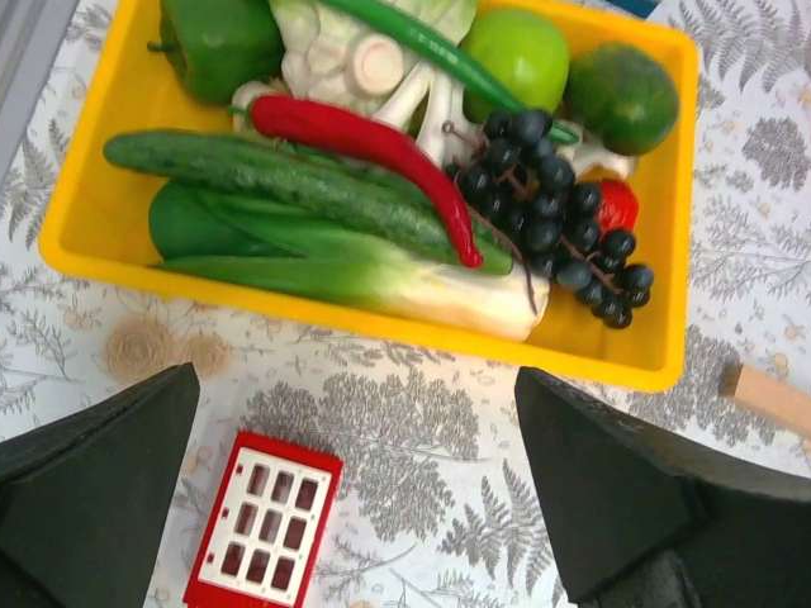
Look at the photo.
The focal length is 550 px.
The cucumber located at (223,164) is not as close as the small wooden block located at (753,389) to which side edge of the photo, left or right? Right
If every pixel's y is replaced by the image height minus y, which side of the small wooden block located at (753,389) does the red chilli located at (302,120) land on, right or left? Left
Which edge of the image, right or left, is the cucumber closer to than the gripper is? Left
